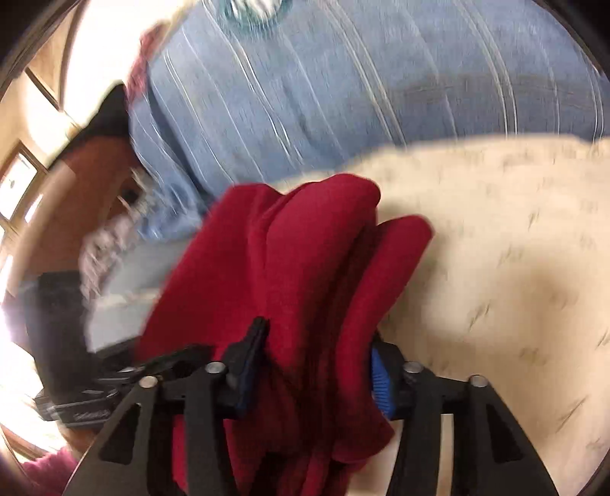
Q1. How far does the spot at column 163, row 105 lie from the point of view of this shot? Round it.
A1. It's 36 cm away.

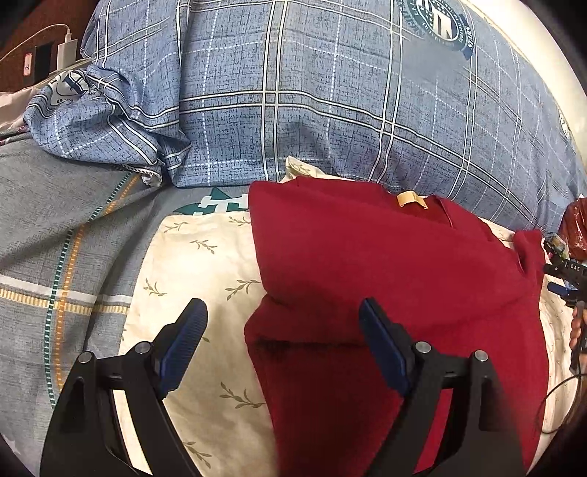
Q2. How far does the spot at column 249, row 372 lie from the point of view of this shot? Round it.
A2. It's 11 cm away.

